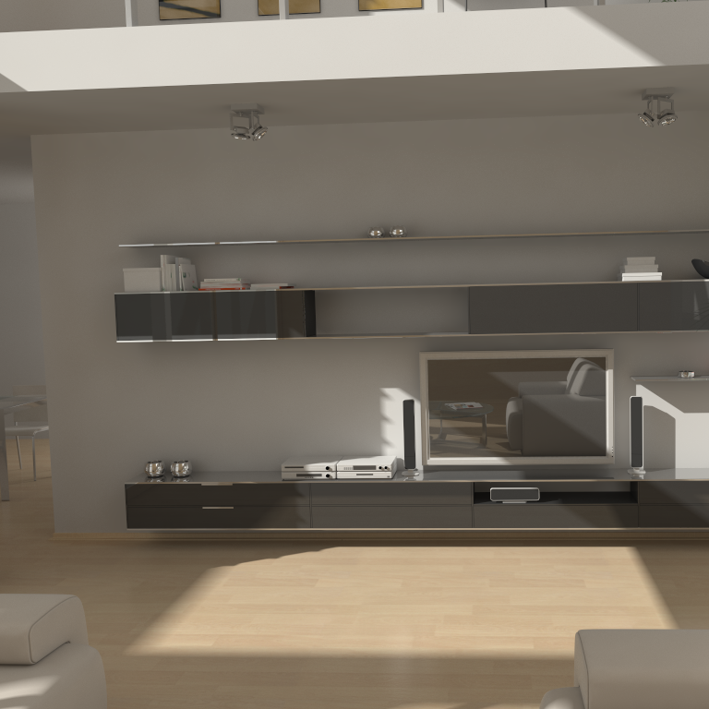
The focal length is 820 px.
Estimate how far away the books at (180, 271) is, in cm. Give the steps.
Endpoints: (183, 257), (185, 290)
Physical size ≈ 21.2 cm
Size in the image = sqrt((185 - 183)^2 + (290 - 257)^2) = 33 px
Depth = focal length * physical size / size in the image = 820 * 21.2 / 33 = 526.8 cm
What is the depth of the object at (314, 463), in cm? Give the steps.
Endpoints: (281, 464), (337, 464)
Physical size ≈ 35.4 cm
Size in the image = 337 - 281 = 56 px
Depth = focal length * physical size / size in the image = 820 * 35.4 / 56 = 518.4 cm
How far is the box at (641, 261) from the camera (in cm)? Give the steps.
Endpoints: (625, 261), (655, 260)
Physical size ≈ 18.3 cm
Size in the image = sqrt((655 - 625)^2 + (261 - 260)^2) = 30 px
Depth = focal length * physical size / size in the image = 820 * 18.3 / 30 = 500.2 cm
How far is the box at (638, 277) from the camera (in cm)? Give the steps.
Endpoints: (621, 277), (661, 276)
Physical size ≈ 25.0 cm
Size in the image = sqrt((661 - 621)^2 + (277 - 276)^2) = 40 px
Depth = focal length * physical size / size in the image = 820 * 25.0 / 40 = 512.5 cm
